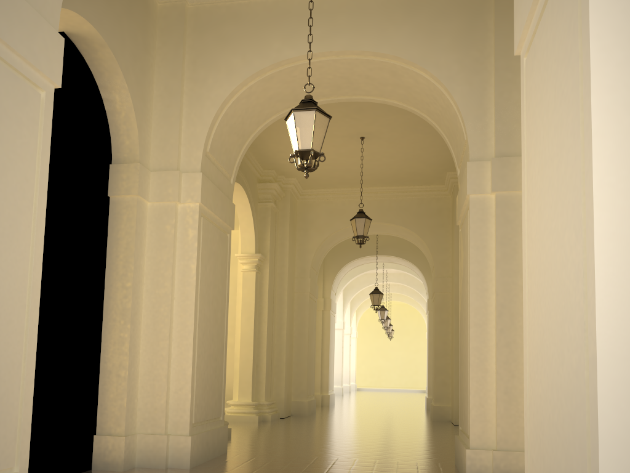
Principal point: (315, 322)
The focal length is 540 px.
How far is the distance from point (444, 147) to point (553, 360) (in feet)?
35.6

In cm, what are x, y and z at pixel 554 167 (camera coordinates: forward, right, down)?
(286, 127, -82)

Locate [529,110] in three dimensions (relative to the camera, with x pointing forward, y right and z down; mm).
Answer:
(3473, 1382, -1365)

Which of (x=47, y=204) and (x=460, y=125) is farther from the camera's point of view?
(x=460, y=125)

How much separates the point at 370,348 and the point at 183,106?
3521 cm

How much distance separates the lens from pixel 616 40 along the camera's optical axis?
7.55 ft

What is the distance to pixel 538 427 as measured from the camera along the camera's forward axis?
3.17 meters

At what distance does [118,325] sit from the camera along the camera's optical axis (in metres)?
7.02

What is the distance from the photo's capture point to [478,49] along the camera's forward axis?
6.96m

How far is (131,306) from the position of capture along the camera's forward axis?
702 centimetres

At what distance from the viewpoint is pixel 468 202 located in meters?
6.93

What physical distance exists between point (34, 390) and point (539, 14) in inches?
226

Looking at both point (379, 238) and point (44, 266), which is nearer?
point (44, 266)

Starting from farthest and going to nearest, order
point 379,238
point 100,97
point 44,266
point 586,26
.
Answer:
point 379,238 → point 100,97 → point 44,266 → point 586,26

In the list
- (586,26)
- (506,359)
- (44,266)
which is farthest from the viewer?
(506,359)

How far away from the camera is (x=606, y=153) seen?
7.44 feet

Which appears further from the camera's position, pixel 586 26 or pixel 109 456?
pixel 109 456

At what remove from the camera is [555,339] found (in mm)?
2819

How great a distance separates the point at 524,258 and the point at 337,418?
11812 mm

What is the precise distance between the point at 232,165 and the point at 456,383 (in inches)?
327

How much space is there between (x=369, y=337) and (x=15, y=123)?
127 feet

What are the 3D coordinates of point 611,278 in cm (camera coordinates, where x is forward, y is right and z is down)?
(222, 122, -18)

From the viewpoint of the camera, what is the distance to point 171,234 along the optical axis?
24.1 ft
